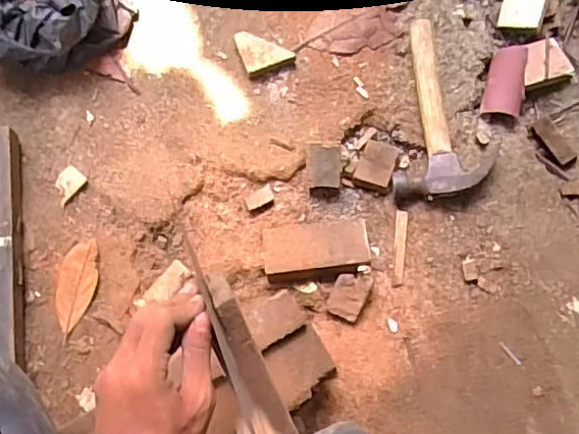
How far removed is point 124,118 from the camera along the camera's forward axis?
2.291ft

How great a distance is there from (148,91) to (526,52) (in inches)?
18.43

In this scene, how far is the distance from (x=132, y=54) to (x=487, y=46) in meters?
0.447

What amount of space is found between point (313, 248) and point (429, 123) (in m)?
0.200

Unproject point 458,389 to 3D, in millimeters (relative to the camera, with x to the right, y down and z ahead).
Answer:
(184, 189, 637)

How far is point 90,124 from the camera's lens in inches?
27.42

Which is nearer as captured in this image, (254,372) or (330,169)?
(254,372)

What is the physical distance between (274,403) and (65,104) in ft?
1.484

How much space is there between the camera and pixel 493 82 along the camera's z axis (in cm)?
71.5

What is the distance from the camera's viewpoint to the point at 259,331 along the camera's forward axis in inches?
21.70

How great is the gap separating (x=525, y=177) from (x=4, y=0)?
664 mm

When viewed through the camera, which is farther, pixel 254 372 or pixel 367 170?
pixel 367 170

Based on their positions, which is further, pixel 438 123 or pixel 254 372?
pixel 438 123

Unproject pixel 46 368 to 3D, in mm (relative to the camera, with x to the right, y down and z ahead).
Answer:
(-270, 168, 637)

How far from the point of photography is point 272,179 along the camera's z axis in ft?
2.267

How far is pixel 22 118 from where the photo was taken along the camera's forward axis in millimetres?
694

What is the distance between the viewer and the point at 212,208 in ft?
2.275

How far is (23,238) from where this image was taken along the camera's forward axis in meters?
0.660

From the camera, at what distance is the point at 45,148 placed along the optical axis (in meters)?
0.690

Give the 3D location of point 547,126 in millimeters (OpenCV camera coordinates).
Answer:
(311, -108, 703)

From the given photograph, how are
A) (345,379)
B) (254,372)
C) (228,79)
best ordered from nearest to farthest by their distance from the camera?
1. (254,372)
2. (345,379)
3. (228,79)

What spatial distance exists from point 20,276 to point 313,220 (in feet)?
1.118

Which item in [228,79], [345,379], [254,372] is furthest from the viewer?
[228,79]
